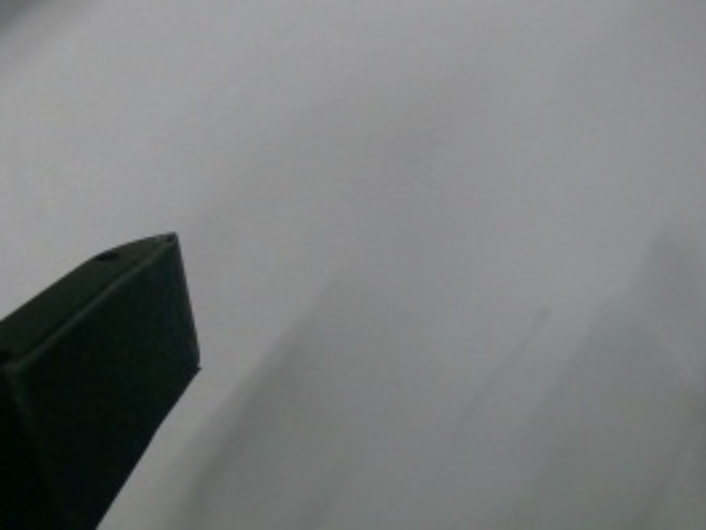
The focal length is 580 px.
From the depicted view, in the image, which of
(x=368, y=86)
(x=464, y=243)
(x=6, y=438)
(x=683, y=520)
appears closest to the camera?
(x=6, y=438)

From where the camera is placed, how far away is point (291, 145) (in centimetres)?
14.0

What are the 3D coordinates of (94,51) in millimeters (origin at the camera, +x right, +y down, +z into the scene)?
(-68, -57, 164)

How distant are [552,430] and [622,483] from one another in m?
0.01

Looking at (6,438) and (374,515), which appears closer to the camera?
(6,438)

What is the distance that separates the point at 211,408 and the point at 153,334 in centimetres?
4.1

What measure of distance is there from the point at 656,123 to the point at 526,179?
0.03 m

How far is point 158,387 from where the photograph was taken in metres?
0.08

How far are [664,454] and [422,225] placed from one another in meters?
0.07

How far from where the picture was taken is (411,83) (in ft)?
0.46

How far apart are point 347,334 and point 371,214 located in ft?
0.09

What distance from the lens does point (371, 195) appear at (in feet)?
0.43

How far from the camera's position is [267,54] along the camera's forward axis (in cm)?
15.2

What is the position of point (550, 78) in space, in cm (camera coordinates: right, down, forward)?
(4.7, -4.4, 13.3)

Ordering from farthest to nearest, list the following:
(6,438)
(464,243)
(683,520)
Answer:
(464,243) > (683,520) > (6,438)

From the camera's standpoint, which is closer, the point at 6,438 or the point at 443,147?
the point at 6,438

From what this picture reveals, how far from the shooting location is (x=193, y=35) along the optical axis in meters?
0.16

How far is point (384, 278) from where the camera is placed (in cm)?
12.2

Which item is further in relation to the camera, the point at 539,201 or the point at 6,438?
the point at 539,201

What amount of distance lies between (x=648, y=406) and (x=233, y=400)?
3.15 inches

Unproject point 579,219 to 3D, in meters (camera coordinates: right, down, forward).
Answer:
(0.048, -0.010, 0.118)

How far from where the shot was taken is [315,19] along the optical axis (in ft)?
0.50

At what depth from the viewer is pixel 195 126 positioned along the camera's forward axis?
148 millimetres
